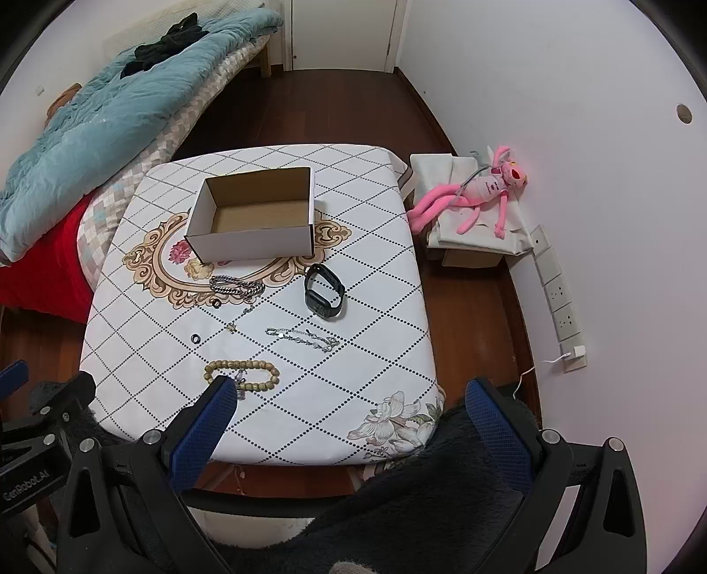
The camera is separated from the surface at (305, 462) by 11 inches.
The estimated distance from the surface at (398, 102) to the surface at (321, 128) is 26 inches.
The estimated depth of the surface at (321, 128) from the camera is 47 inches.
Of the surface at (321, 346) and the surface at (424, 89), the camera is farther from the surface at (424, 89).
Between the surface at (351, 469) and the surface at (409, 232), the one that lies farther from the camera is the surface at (351, 469).
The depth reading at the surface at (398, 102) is 56 inches.
